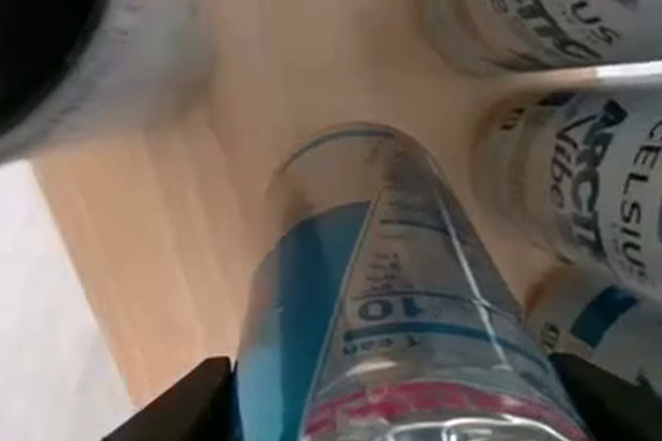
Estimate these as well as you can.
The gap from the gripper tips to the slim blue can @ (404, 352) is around 1.2 in.
